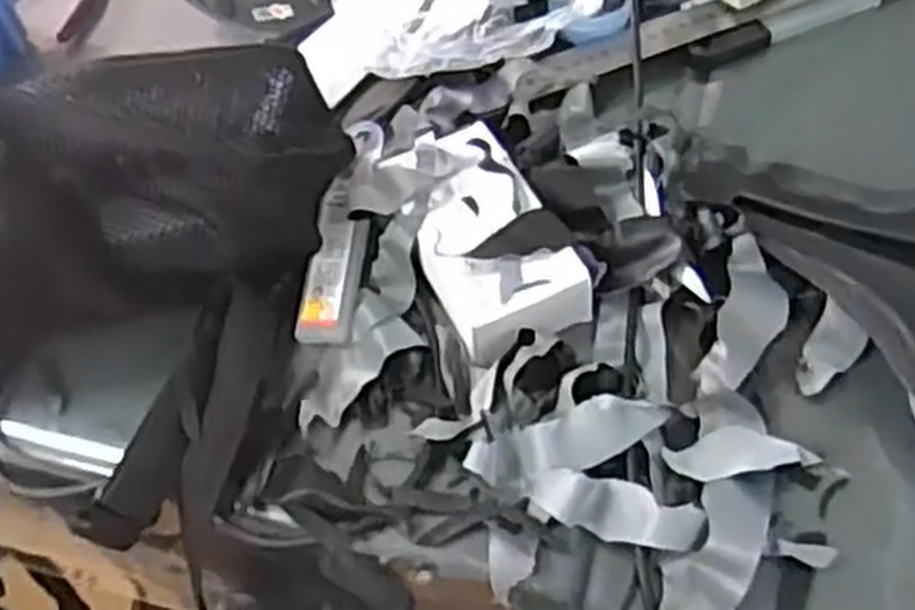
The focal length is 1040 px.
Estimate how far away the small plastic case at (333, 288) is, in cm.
51.0
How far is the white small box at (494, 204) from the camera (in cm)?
50.9
